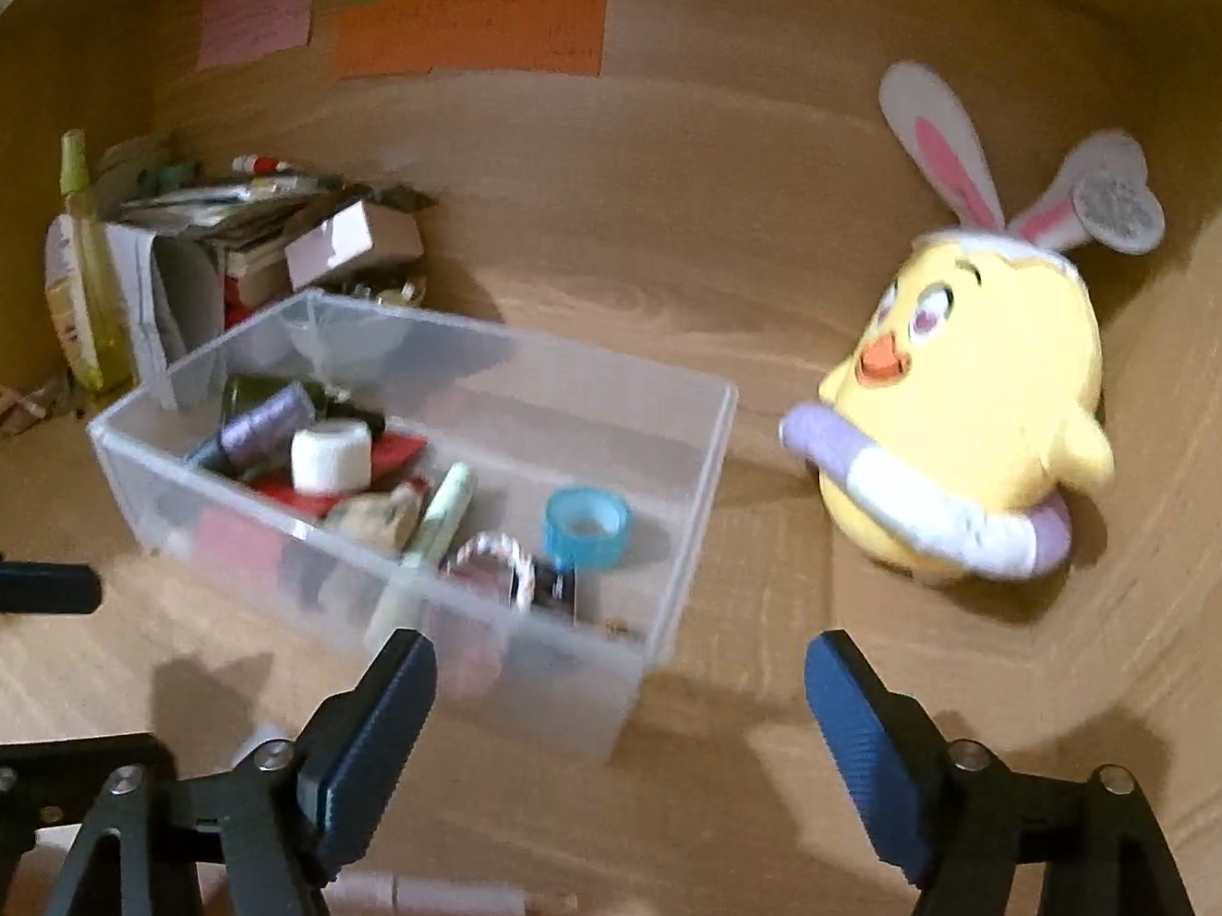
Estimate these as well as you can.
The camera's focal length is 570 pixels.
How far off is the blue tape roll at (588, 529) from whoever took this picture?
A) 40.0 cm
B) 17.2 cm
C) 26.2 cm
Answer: C
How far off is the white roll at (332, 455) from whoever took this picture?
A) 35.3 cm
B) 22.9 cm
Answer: B
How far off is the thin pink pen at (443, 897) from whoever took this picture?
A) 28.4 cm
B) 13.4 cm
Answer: B
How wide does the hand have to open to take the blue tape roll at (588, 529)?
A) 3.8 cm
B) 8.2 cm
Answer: A
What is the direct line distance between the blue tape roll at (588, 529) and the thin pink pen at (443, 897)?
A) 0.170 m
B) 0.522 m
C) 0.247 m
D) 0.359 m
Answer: A
